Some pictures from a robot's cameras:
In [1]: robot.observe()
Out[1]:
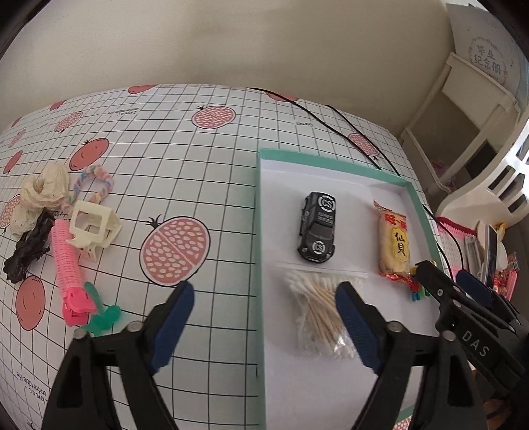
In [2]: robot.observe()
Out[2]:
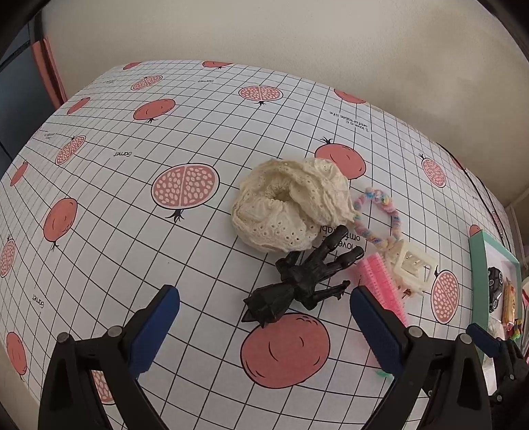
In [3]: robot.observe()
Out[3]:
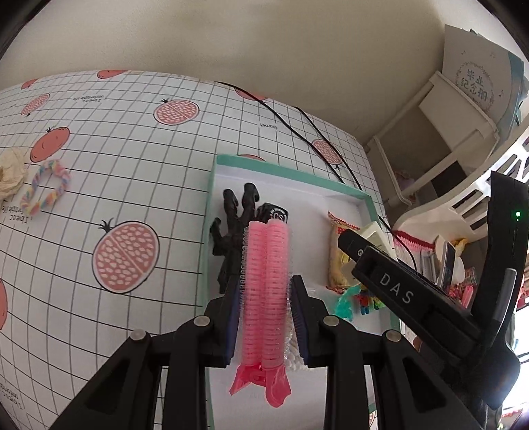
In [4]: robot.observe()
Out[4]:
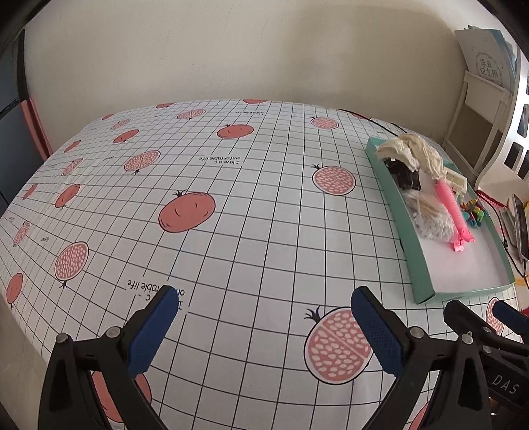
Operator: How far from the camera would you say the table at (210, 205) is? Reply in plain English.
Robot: Somewhere near 24.5 cm.
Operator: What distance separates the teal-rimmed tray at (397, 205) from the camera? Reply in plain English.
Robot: Depth: 22.7 cm.
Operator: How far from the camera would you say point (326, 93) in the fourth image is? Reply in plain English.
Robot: Depth: 54.2 cm.
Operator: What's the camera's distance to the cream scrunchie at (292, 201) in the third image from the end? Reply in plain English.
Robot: It's 16.3 cm away.
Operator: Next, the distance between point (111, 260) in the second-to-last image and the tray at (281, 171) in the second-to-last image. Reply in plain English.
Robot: I get 20.3 cm.
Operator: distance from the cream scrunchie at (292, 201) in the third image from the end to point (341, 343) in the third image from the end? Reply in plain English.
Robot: approx 12.5 cm
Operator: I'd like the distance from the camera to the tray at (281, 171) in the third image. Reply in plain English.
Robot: About 24.2 cm.
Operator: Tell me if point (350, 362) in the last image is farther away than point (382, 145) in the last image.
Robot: Nope.
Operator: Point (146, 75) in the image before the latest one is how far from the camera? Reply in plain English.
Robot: 27.9 cm.
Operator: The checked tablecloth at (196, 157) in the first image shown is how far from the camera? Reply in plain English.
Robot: Approximately 24.0 cm.
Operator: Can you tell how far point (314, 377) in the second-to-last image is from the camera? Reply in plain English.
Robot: 16.1 cm.
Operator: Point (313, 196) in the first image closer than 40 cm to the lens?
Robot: Yep.
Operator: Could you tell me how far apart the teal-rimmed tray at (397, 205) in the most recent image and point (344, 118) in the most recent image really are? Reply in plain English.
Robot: Straight line: 32.8 cm.
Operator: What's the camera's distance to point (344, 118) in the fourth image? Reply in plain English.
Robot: It's 45.9 cm away.
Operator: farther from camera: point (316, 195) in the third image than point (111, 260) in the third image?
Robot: Yep.
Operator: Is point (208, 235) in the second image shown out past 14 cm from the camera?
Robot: Yep.
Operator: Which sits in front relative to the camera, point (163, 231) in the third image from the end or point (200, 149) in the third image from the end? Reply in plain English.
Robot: That's point (163, 231) in the third image from the end.
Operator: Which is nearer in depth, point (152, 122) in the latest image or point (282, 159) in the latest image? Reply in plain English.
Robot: Point (282, 159) in the latest image, I think.
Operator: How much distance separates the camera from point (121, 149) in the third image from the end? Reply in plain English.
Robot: I'd say 22.7 cm.
